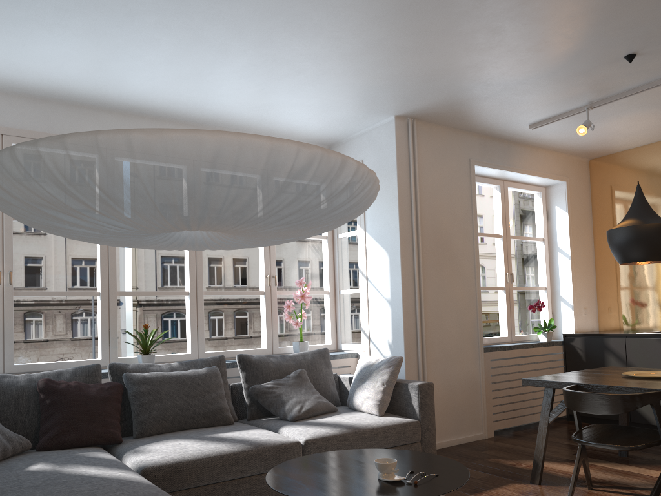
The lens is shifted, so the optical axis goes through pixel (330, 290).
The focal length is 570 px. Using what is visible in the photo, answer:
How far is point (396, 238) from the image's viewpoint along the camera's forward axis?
474 centimetres

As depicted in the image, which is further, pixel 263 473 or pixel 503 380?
pixel 503 380

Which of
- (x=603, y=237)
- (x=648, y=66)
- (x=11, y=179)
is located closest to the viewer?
(x=11, y=179)

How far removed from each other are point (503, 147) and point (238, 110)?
2.61 metres

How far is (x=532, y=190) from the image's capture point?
20.1 ft

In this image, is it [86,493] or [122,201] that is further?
[86,493]

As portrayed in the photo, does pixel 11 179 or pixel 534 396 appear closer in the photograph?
pixel 11 179

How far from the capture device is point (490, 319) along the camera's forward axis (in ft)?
161

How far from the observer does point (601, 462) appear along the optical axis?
13.8 ft

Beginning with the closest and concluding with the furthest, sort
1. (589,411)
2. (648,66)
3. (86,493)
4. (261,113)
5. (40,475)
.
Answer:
(86,493) < (40,475) < (589,411) < (648,66) < (261,113)

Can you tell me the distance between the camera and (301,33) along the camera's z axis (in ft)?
10.9

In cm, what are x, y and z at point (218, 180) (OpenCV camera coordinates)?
(-32, -32, 165)

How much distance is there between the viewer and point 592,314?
6.22m

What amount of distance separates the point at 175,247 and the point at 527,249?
170 feet

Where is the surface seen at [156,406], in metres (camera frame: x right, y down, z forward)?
(-1.09, 0.72, 3.58)

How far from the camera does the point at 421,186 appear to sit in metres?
4.87

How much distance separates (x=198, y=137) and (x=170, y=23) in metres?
2.02

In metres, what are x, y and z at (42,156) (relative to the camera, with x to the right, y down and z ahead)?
(-0.80, -0.37, 1.58)

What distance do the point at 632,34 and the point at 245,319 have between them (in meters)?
51.2

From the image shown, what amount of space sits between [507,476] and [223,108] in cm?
343

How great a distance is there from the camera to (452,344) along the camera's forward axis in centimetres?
497

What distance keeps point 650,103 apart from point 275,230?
403cm

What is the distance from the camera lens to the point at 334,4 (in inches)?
119
